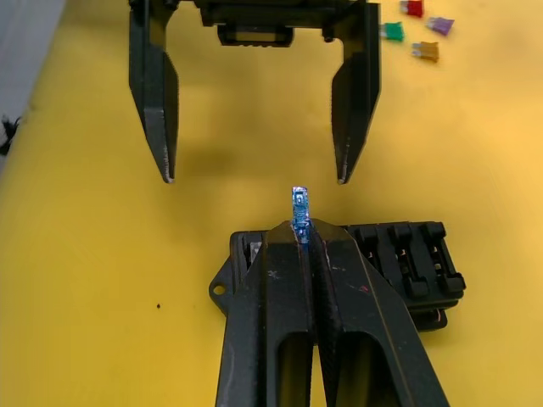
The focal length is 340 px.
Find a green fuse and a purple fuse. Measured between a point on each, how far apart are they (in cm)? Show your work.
Green fuse: pixel (391, 30), depth ≈ 26.2 cm
Purple fuse: pixel (439, 25), depth ≈ 27.5 cm
Offset across the image ≈ 4.7 cm
Depth offset = 27.5 - 26.2 = 1.3 cm
Straight-line distance = √(offset across the image² + depth offset²) = √(4.7² + 1.3²) = 4.9 cm
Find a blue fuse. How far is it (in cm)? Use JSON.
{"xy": [300, 201], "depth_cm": 9.7}
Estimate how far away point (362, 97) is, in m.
0.136
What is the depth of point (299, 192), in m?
0.099
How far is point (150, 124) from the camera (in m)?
0.130
